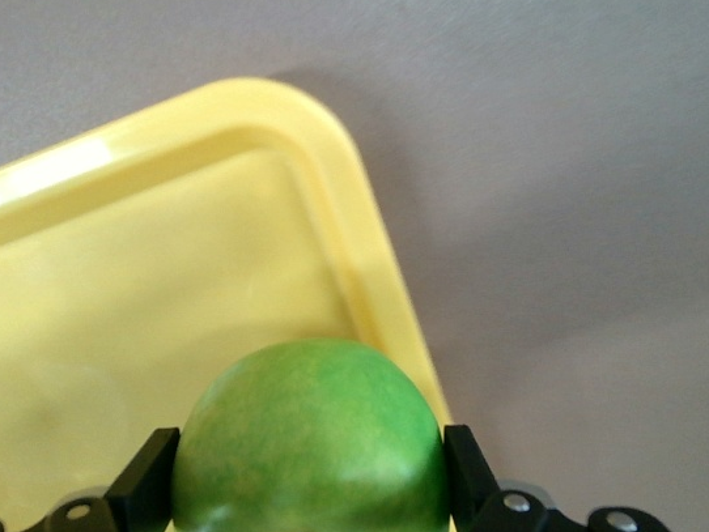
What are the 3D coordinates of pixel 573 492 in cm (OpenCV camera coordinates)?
(10.5, 10.8, 24.4)

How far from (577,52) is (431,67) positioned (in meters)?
0.052

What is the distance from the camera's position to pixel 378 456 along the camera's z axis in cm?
12.4

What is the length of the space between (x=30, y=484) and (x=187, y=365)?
0.100 metres

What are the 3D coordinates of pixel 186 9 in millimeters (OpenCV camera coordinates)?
(-57, -88, 169)

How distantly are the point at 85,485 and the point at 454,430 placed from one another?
0.182 m

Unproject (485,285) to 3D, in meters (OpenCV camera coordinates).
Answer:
(0.053, 0.008, 0.207)

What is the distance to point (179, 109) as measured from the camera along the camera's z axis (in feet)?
0.494

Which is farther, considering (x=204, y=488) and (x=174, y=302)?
(x=174, y=302)

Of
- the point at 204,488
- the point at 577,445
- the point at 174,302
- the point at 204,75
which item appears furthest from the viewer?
the point at 577,445

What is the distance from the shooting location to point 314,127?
6.08 inches

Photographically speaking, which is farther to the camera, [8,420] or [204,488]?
[8,420]

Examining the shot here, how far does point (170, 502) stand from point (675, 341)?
20.7 centimetres

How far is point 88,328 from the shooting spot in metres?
0.204

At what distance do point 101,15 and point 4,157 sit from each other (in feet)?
0.212

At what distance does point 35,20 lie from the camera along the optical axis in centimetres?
16.9

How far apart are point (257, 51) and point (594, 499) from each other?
251 millimetres

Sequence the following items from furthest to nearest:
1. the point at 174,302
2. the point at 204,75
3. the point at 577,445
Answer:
1. the point at 577,445
2. the point at 174,302
3. the point at 204,75

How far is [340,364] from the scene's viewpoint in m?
0.139

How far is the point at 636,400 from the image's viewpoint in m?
0.228

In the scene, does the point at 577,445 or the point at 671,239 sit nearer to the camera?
the point at 671,239

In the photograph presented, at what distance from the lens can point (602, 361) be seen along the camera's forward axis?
0.724ft

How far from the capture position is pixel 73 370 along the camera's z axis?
0.210m
